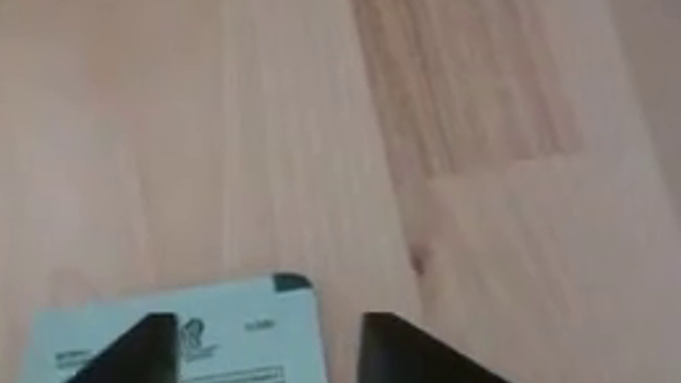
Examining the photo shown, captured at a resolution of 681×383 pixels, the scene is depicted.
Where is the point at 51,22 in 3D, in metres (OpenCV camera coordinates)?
(-0.060, -0.035, 0.169)

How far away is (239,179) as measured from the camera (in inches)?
6.40

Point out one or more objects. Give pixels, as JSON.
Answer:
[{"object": "green-and-white Stevia sachet", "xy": [187, 379]}]

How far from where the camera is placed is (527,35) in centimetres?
17.1

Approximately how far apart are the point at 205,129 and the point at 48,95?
0.110 ft

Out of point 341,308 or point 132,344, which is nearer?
point 132,344

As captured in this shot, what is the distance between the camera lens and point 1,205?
6.28 inches

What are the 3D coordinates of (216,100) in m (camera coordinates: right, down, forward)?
(-0.025, -0.018, 0.166)

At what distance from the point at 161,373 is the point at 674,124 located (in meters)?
0.117

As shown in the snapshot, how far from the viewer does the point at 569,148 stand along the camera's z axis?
0.545ft

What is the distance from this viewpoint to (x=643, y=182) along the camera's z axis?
6.50 inches

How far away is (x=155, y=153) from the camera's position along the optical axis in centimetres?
16.3

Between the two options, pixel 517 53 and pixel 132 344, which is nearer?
pixel 132 344

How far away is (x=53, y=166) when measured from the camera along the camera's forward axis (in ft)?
0.531

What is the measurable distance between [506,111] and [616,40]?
2.4 cm

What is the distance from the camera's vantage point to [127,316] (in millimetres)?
154
